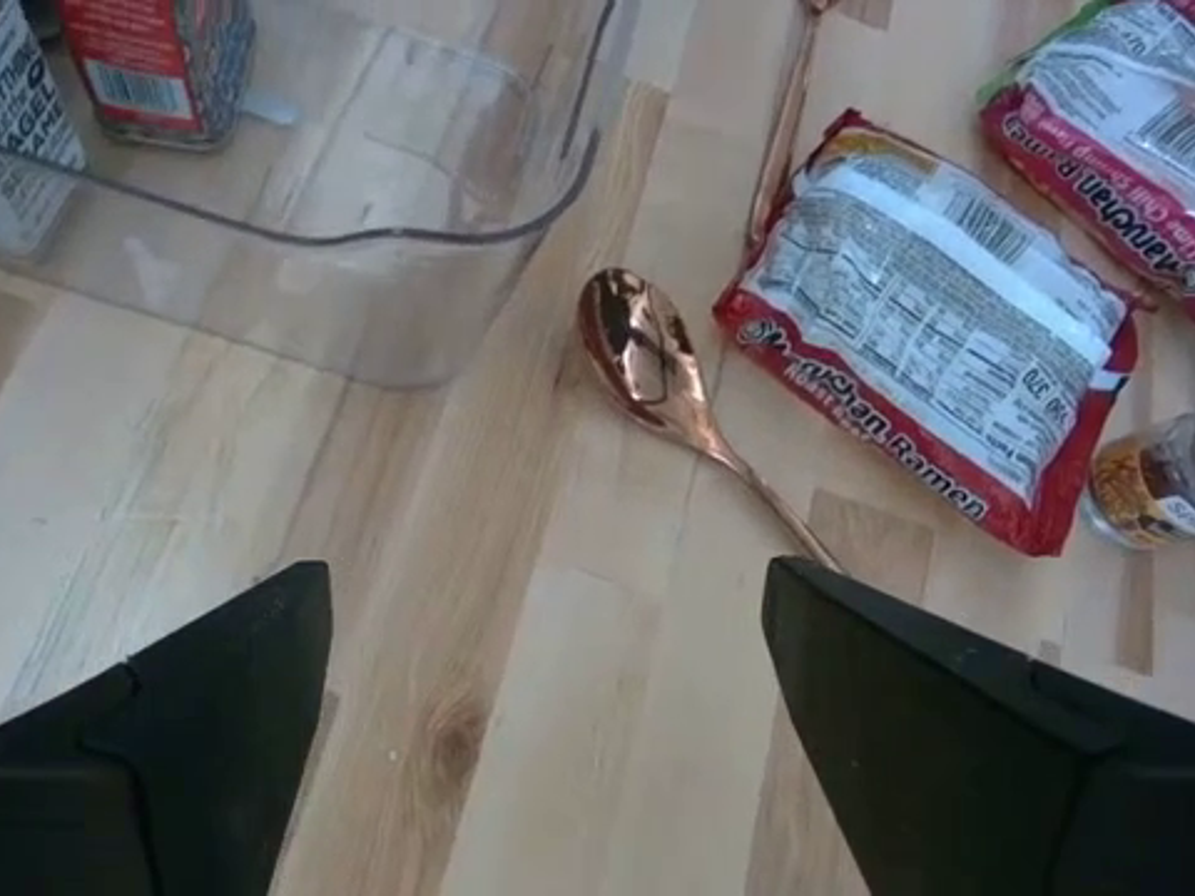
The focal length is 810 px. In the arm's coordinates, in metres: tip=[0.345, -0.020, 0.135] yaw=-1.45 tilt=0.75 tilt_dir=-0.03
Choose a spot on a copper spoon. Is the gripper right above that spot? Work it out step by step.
Copper spoon: at (628, 322)
Spot straight below the gripper: (455, 703)
Gap right in the image ≈ 0.052 m
Gap up in the image ≈ 0.118 m
Image right, in the arm's axes = (cos(yaw), sin(yaw)) = (cos(-1.45), sin(-1.45)) = (0.121, -0.993)
Image up, in the arm's axes = (-sin(yaw), cos(yaw)) = (0.993, 0.121)
Move = gap right × image right + gap up × image up = 0.052 × (0.121, -0.993) + 0.118 × (0.993, 0.121) = (0.123, -0.037) m
Target = tip + move = (0.345, -0.020) + (0.123, -0.037) = (0.468, -0.057) m
Distance to move = √(0.123² + (-0.037)²) = 0.128 m
Lined up (within 0.02 m)? 0.128 ≥ 0.02, so no
